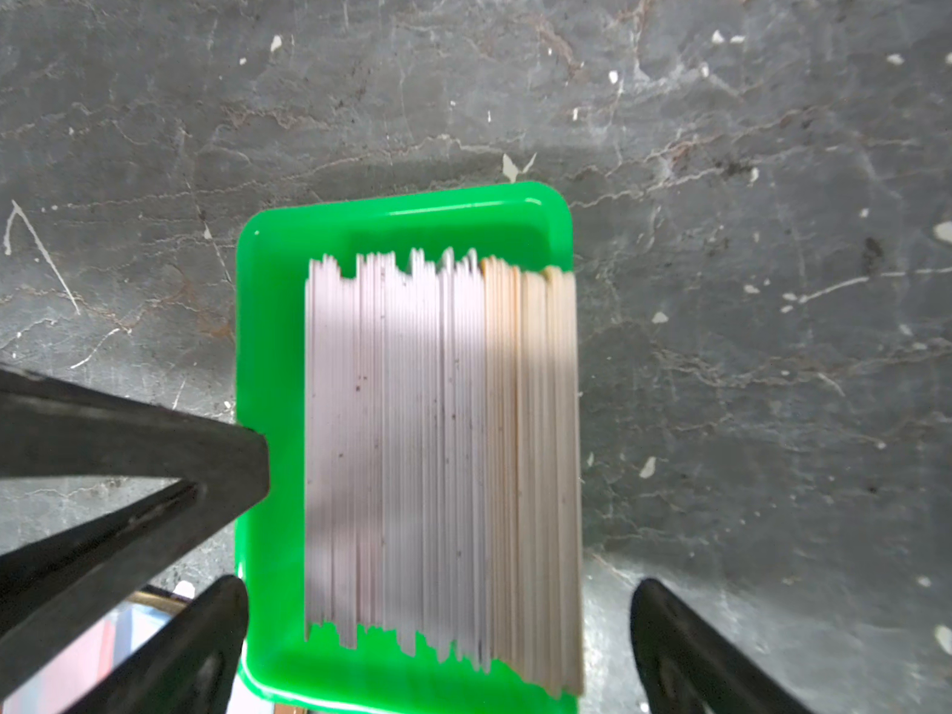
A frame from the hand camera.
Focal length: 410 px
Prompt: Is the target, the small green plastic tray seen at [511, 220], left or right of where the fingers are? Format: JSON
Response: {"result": "right"}

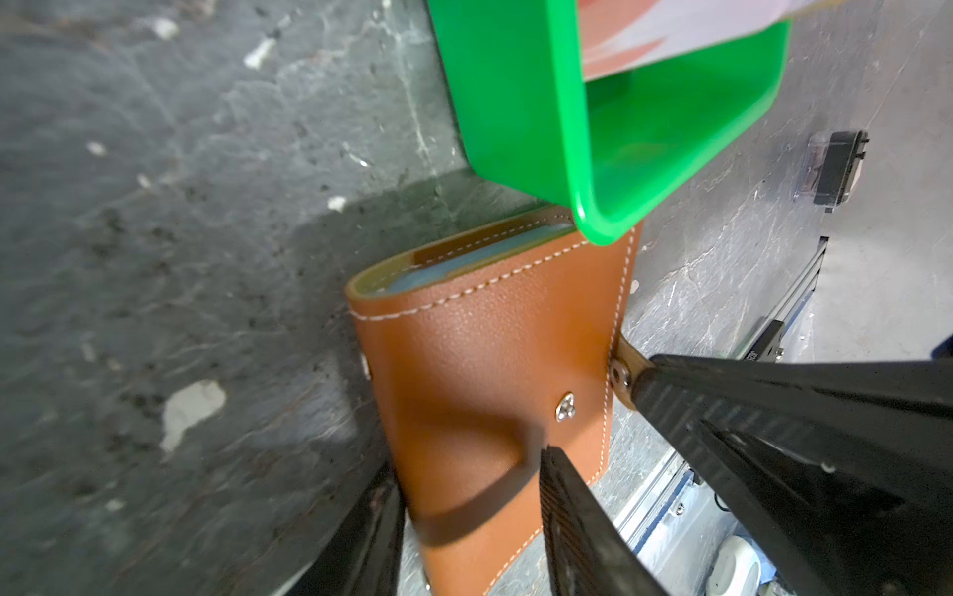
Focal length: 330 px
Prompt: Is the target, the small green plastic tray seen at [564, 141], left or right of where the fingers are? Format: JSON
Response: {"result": "right"}

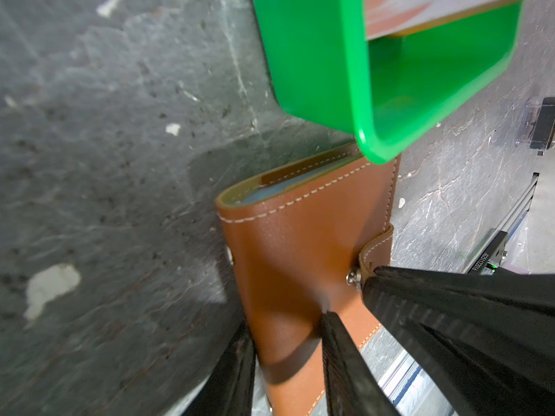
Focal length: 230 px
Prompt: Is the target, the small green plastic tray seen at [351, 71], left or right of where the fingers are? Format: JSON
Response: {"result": "right"}

